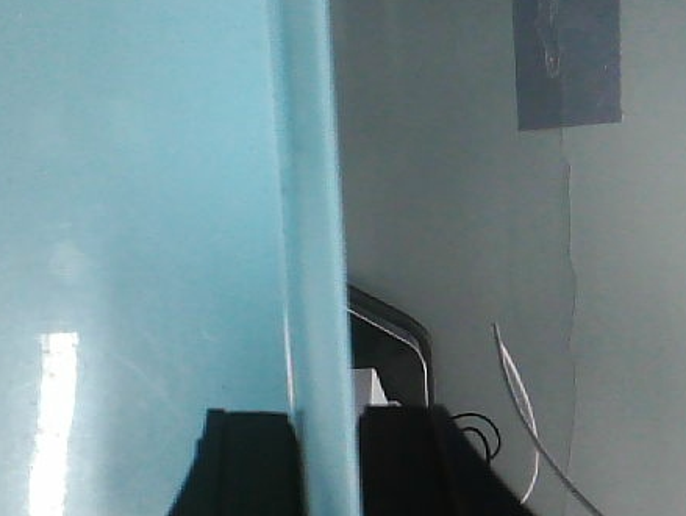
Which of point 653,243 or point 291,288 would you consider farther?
point 653,243

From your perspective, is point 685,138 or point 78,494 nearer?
point 78,494

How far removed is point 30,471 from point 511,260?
2.952 feet

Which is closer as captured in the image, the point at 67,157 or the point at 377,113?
the point at 67,157

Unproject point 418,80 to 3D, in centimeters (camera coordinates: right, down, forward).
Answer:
(10.2, -24.3, 105.8)

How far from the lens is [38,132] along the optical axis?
0.158 m

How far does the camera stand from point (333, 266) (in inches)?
4.70

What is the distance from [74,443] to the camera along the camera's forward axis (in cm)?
16.4

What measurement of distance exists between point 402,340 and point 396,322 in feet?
0.106

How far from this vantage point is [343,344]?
113 millimetres

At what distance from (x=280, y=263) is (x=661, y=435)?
38.96 inches

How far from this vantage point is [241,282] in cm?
16.9

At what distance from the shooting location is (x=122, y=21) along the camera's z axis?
6.22 inches

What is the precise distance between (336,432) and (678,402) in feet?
3.395

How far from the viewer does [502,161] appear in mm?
1027

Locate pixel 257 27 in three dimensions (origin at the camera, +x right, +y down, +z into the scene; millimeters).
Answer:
(-19, -51, 171)

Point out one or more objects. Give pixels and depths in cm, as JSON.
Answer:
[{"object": "blue box", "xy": [55, 185], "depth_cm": 15.9}]

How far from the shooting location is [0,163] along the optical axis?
0.158 metres
